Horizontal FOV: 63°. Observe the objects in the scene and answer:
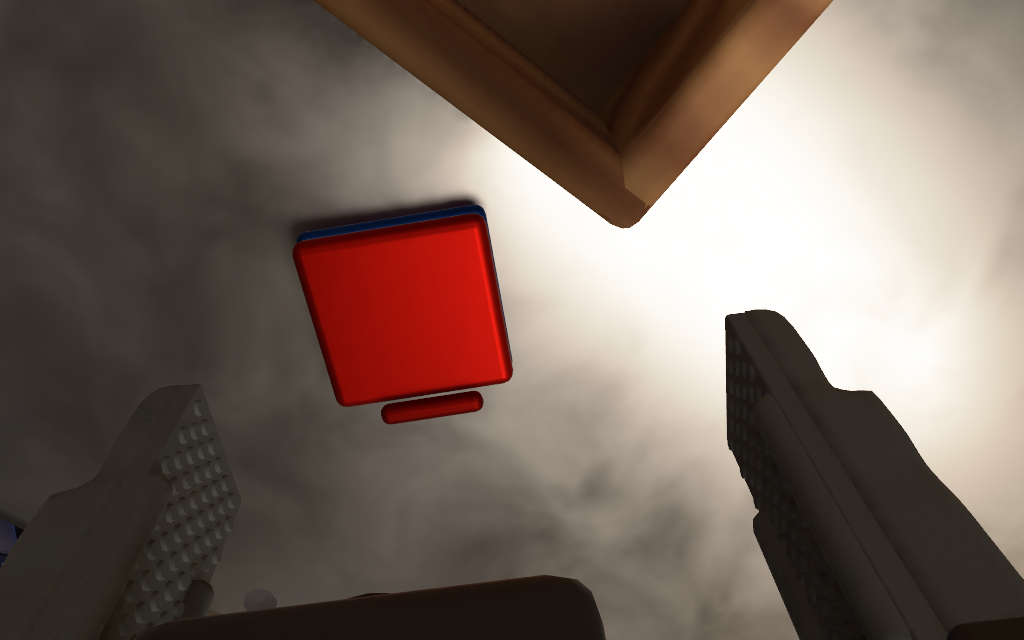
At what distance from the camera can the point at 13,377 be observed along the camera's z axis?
283mm

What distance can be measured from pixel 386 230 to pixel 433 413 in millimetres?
62

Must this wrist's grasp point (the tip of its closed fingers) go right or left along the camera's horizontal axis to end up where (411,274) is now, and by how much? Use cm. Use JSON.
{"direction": "left", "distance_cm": 2.3}

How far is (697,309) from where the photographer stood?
0.281 metres

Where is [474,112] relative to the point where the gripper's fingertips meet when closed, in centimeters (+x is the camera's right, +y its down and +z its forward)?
(-0.1, -6.4, 3.2)

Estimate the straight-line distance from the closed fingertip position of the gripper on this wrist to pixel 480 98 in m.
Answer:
0.073

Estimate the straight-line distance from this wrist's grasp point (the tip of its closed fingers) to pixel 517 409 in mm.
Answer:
140

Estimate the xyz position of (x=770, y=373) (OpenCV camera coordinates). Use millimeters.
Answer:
(40, 8, 130)

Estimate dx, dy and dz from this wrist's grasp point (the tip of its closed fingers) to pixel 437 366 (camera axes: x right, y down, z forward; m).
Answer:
(-0.017, -0.002, 0.113)

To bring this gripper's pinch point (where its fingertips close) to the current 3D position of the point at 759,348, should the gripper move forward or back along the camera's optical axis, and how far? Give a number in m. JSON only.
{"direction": "back", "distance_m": 0.020}

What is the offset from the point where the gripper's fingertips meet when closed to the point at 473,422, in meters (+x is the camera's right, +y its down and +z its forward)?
(-0.006, 0.019, 0.141)

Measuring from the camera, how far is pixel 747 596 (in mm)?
341

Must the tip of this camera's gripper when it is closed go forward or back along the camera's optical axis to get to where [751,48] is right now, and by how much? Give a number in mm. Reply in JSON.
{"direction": "forward", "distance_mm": 27}

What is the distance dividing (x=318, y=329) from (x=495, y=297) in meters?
0.057

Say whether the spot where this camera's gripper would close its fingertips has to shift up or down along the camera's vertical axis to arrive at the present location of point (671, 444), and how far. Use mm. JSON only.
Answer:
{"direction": "down", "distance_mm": 28}

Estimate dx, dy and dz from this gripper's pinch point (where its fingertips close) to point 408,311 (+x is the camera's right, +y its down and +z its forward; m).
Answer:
(-0.025, -0.020, 0.104)

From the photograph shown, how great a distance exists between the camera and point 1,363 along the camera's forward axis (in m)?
0.281

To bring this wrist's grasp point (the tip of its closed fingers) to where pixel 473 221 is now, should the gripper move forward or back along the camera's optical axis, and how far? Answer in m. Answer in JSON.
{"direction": "forward", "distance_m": 0.092}

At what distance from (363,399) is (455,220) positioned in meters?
0.069

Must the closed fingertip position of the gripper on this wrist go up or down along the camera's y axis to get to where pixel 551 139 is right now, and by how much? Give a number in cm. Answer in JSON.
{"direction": "up", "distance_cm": 5.9}
